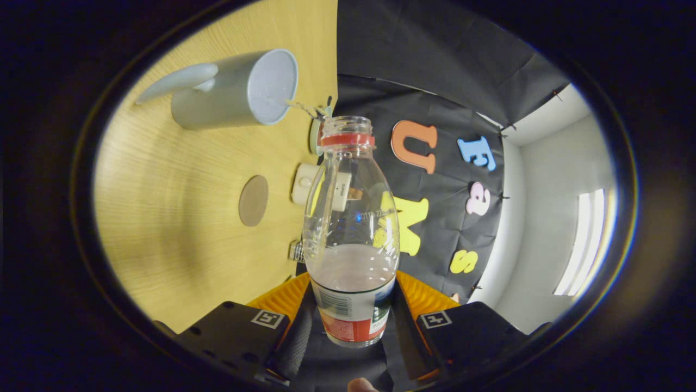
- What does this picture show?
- A gripper is holding a clear bottle beside a light wooden surface with a grey jug on it, with colourful letters on a black background.
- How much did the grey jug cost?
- I can't tell the jug's price from a photo.
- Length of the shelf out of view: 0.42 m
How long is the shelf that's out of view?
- The shelf is 0.42 m long.
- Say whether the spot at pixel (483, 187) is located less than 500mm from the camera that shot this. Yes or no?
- no
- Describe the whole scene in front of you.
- Through a round, fisheye-like view, I see my gripper holding a transparent bottle with a red ring at its neck and a label lower down. On one side is a light wooden surface with a grey jug and a round brown disc. On the other side, colourful letters stand out against black material, with a pale wall beyond.
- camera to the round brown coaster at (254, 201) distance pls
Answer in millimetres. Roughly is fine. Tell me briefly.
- 266mm or so.
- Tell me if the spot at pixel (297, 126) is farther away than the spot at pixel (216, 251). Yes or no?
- yes
